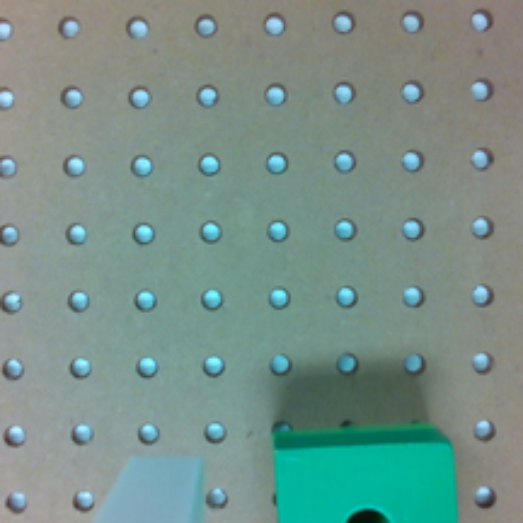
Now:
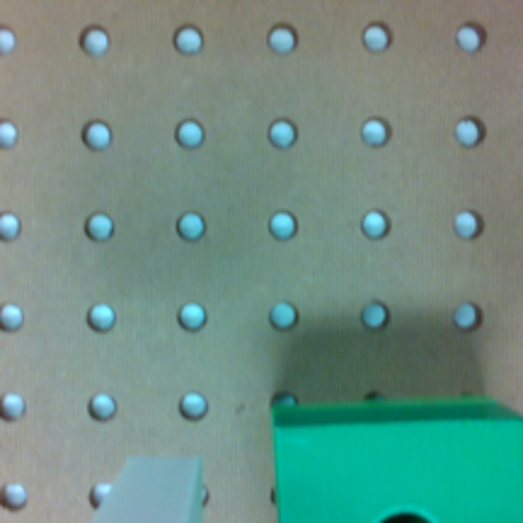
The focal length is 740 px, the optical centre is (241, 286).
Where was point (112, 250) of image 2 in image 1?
[155, 317]
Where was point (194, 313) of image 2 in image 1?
[215, 363]
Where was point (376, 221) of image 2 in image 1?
[347, 294]
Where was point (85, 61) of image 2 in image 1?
[135, 183]
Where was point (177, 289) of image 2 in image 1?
[203, 345]
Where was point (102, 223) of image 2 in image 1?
[147, 297]
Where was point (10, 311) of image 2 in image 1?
[81, 362]
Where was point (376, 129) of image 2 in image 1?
[346, 227]
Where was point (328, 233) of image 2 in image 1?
[312, 303]
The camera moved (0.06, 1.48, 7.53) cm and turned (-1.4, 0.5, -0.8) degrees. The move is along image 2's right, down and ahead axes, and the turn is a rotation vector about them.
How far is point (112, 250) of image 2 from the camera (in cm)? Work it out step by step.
Match in image 1: (155, 317)
Lens distortion: small
With the camera's turn undone = (155, 317) rotated by (1.4, -0.5, 0.8) degrees = (148, 298)
Shift in y = 298 - 250 = 48 px
Pixels from centre = 298 - 286 = 12 px
Depth = (focal length * move down - pixels from centre * move ahead) / shift = (740 * 1.48 - 12 * 7.53) / 48 = (1095.2 - 90.36) / 48 = 1004.84 / 48 = 20.9 cm
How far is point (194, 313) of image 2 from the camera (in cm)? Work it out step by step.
Match in image 1: (215, 363)
Lens distortion: small
With the camera's turn undone = (215, 363) rotated by (1.4, -0.5, 0.8) degrees = (208, 344)
Shift in y = 344 - 313 = 31 px
Pixels from centre = 344 - 286 = 58 px
Depth = (focal length * move down - pixels from centre * move ahead) / shift = (740 * 1.48 - 58 * 7.53) / 31 = (1095.2 - 436.74) / 31 = 658.46 / 31 = 21.2 cm
